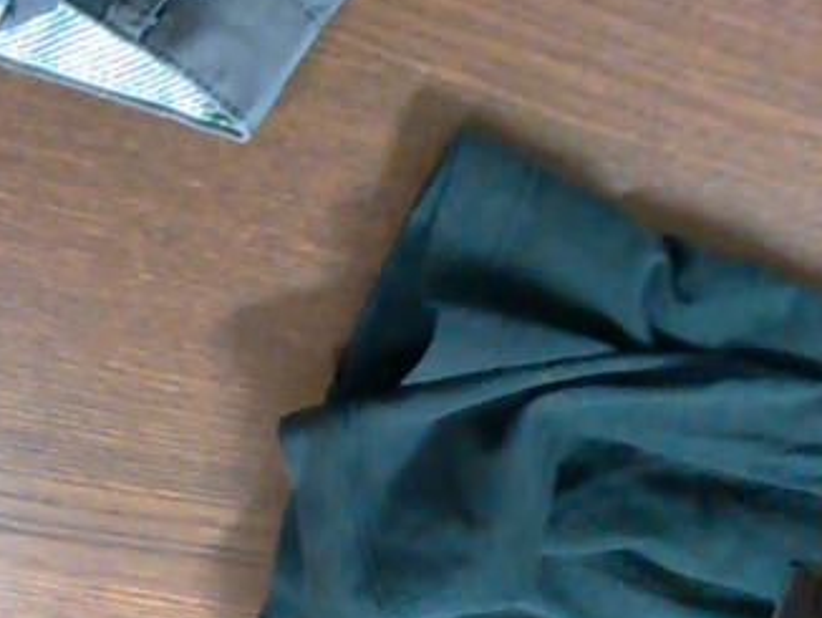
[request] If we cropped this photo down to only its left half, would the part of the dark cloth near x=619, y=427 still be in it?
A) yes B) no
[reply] B
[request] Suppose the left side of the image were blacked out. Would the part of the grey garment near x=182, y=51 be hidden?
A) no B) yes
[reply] B
